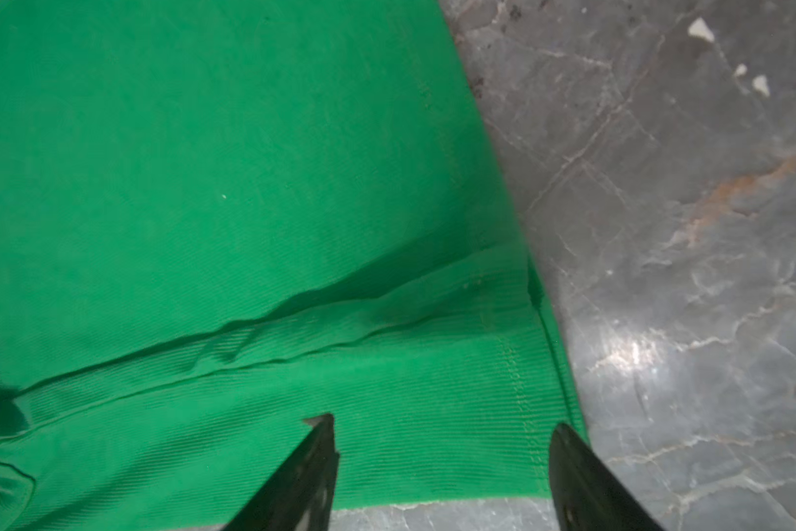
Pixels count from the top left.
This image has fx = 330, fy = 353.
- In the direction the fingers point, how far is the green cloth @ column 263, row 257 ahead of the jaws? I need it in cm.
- 6.9cm.
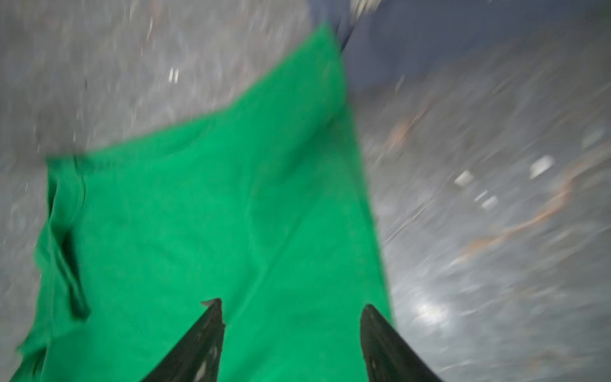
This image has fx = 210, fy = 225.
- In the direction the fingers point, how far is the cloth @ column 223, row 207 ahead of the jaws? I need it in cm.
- 12.5cm.
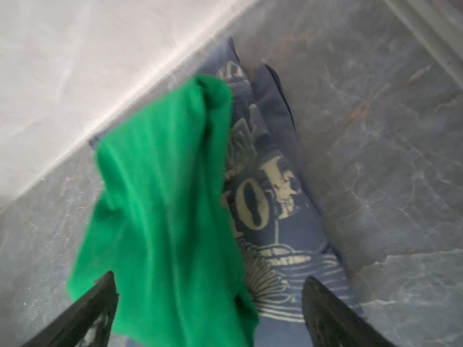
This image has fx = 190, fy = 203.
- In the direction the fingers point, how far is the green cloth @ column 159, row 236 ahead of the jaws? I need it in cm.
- 3.0cm.
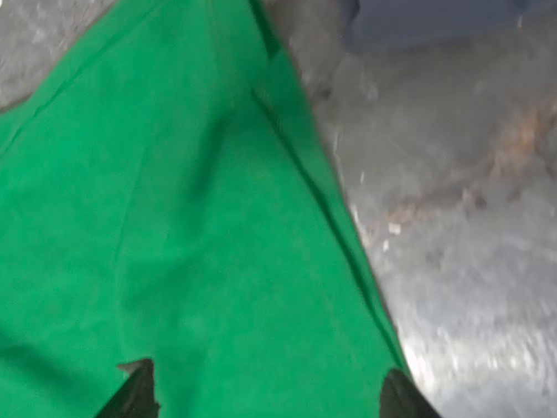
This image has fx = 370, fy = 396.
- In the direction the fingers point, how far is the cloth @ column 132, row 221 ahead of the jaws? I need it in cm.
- 8.0cm.
